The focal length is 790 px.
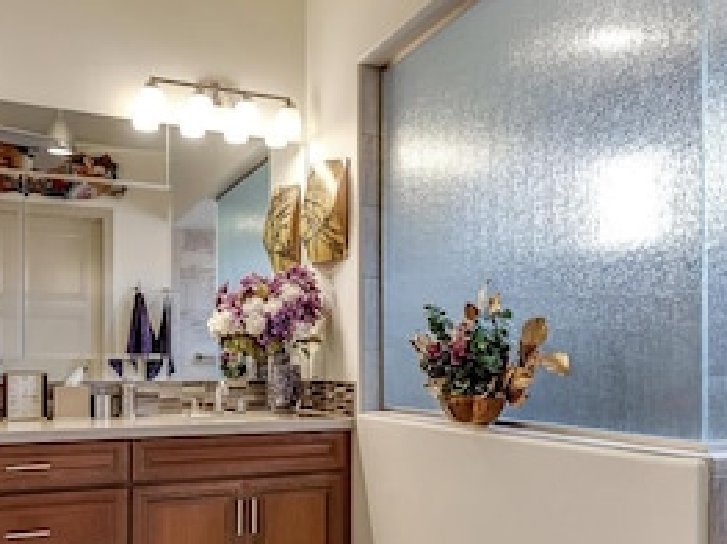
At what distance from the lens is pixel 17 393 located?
3.14 metres

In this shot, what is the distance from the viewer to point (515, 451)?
205cm

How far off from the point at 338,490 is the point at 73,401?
1.12 metres

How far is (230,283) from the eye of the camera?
3.50 meters

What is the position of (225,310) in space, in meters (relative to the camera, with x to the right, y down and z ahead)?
(-0.57, 0.18, 3.36)

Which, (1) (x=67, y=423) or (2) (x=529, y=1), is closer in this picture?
(2) (x=529, y=1)

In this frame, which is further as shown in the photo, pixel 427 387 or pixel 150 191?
pixel 150 191

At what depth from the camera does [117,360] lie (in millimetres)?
3327

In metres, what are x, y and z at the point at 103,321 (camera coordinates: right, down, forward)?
(-1.05, 0.22, 3.33)

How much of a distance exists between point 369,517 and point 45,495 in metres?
1.12

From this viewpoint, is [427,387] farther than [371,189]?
No

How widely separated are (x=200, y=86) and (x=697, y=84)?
2.31 metres

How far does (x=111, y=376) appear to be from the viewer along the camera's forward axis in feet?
10.9

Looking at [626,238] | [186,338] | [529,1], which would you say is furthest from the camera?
[186,338]

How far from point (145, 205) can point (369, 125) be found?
1008mm

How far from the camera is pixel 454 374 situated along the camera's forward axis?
7.44 ft

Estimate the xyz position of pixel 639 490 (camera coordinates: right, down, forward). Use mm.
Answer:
(603, 476, 1630)

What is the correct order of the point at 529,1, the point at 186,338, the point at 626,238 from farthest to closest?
the point at 186,338
the point at 529,1
the point at 626,238

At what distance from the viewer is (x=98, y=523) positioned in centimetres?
266

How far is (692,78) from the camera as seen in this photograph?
5.79ft

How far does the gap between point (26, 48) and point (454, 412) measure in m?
2.25

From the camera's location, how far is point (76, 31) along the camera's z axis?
11.2 ft

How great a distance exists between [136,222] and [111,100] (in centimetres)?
49
